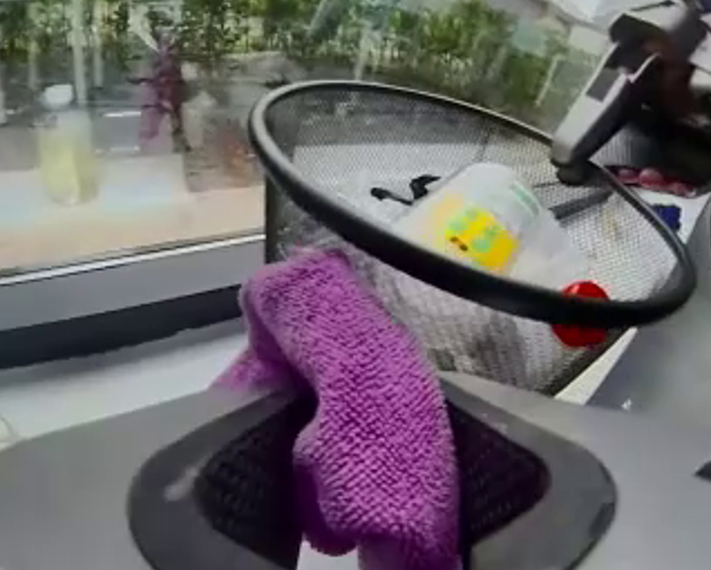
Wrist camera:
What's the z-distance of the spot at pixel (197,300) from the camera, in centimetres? 30.6 cm
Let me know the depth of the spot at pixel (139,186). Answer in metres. 0.323 m
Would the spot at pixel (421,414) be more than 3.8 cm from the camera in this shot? yep
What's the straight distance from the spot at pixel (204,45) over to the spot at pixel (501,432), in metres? 0.374 m
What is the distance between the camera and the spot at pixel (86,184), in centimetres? 29.0 cm
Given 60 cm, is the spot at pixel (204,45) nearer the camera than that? yep
